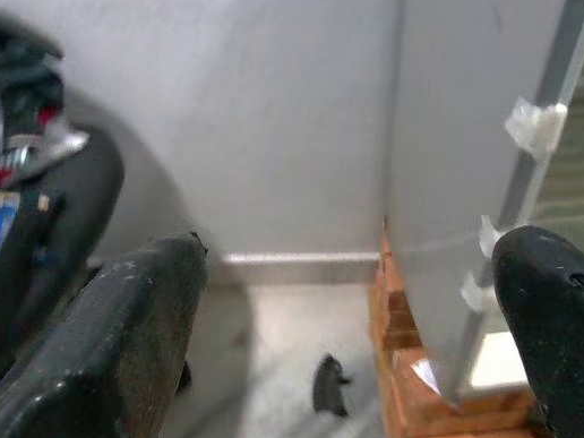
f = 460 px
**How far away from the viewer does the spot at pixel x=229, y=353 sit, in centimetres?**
97.6 centimetres

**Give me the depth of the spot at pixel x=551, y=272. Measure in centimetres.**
7.5 centimetres

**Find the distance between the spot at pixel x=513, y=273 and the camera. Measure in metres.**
0.088 metres

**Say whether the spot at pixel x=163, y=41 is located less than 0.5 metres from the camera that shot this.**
no

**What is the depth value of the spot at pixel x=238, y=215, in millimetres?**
991 millimetres

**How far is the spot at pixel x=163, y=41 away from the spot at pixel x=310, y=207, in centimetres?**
41.5 centimetres

